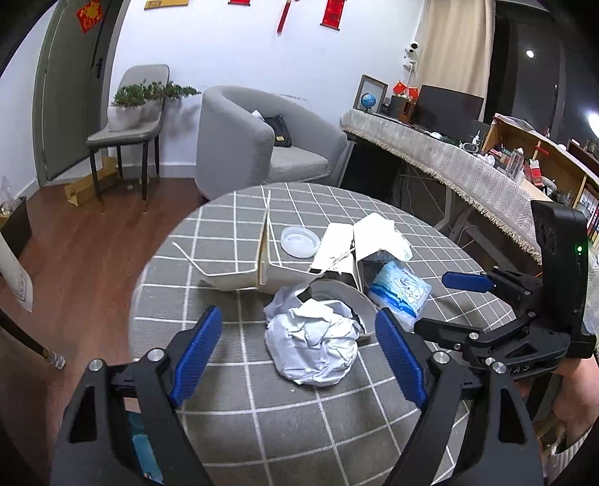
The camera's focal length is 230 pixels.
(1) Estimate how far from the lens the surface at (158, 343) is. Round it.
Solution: around 12 cm
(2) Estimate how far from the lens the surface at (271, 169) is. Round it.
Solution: around 91 cm
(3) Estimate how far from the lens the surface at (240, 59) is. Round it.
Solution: around 106 cm
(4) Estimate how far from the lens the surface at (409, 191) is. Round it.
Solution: around 155 cm
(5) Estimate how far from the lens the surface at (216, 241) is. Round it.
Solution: around 22 cm
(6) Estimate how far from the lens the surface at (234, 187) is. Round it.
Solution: around 91 cm
